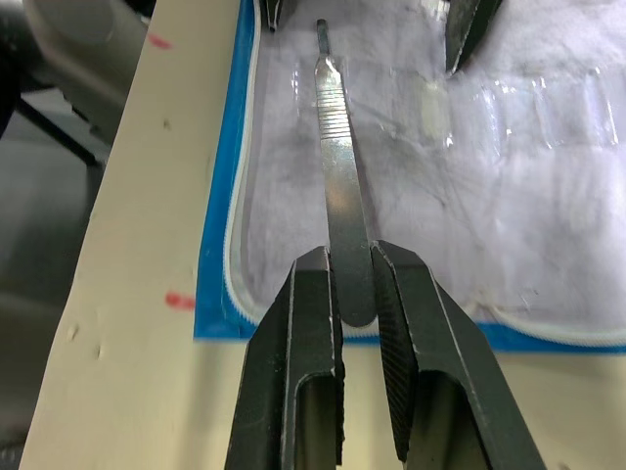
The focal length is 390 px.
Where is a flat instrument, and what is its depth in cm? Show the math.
Position in the image: (336, 166)
Edges: (323, 174), (357, 171)
Size in pixels = sqrt((357 - 323)^2 + (174 - 171)^2) = 34 px
True size ≈ 1.1 cm
Depth = focal length * true size / size in pixels = 390 * 1.1 / 34 = 12.6 cm
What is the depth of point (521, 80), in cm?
15.2
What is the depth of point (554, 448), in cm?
12.6
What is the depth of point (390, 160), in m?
0.140
